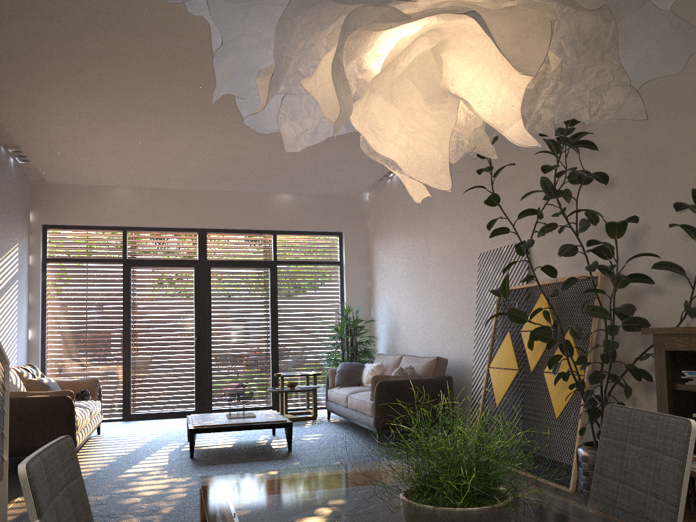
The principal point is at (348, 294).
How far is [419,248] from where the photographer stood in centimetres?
803

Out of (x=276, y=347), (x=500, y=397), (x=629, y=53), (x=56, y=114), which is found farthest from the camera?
(x=276, y=347)

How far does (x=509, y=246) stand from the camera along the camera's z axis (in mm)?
5865

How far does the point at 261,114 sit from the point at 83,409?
583 centimetres

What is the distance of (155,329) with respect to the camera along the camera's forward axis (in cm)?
920

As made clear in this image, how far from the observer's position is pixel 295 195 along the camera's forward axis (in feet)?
32.1

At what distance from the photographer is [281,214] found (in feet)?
31.8

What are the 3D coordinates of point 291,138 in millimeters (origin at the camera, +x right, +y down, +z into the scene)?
(-146, -399, 1549)

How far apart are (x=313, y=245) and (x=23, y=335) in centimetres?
447

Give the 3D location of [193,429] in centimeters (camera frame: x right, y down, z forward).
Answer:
(-154, 134, 598)

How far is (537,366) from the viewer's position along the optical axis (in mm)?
5044

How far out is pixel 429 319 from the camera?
7739mm

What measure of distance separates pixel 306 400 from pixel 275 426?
3.21m

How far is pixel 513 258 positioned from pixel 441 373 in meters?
1.65

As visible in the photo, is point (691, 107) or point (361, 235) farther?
point (361, 235)

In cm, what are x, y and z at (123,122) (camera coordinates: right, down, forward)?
(-232, -177, 620)

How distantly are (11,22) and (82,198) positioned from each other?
4944 millimetres

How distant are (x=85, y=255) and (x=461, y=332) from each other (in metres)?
5.72

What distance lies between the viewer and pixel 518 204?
5.73 m

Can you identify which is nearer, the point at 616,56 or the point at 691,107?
the point at 616,56

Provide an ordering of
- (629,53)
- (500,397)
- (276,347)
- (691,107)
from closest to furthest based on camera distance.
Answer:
(629,53) → (691,107) → (500,397) → (276,347)

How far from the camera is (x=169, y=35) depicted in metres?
4.46

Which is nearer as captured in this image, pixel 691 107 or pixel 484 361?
pixel 691 107
